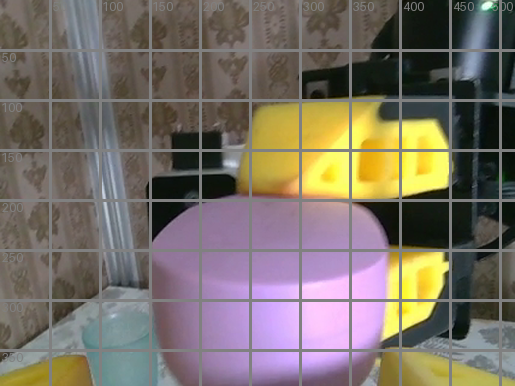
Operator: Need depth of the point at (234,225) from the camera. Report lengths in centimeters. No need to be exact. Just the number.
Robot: 8
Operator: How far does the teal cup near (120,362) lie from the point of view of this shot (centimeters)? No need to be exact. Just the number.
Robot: 45
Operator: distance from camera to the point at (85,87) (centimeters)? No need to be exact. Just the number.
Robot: 79
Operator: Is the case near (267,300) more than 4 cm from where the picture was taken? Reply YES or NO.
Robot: YES
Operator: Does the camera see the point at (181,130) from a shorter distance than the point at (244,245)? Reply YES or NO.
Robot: NO
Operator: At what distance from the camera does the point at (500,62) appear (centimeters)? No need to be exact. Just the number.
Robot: 22
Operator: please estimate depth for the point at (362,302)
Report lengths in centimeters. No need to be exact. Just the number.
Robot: 7
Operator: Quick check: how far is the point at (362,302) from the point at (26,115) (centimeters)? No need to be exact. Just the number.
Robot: 73
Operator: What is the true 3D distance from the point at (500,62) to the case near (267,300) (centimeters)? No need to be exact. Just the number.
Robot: 21
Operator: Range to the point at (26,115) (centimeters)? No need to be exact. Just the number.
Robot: 68
